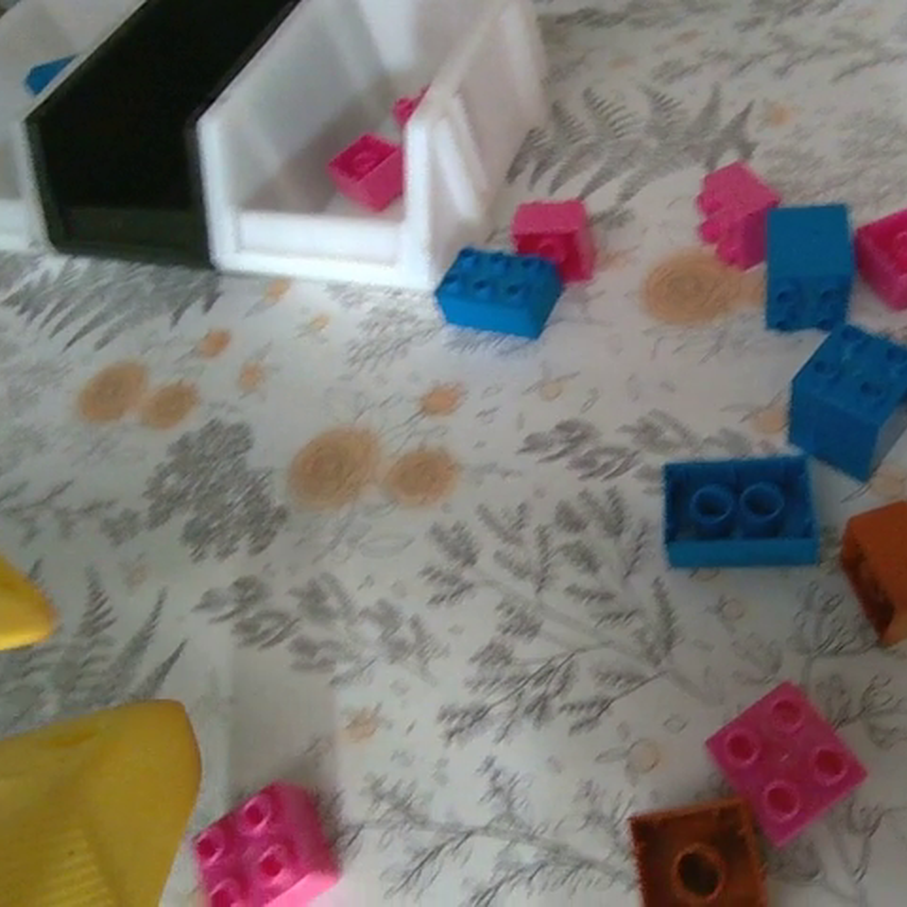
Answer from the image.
Question: If I poke the pink lego at x=781, y=754 on its left side, will it slide toward the centre of the photo?
Answer: No

Question: Rotating the image by a full turn, which half holds the pink lego at x=781, y=754, right or left?
Answer: Right

Question: Swinging the camera right or left would put the blue lego at x=809, y=246 farther from the centre of view. Which is it?
Answer: Left

Question: If horizontal pixel positions are counted from the image's right edge, is the blue brick at x=734, y=511's value larger or smaller than the gripper's?
Answer: Smaller

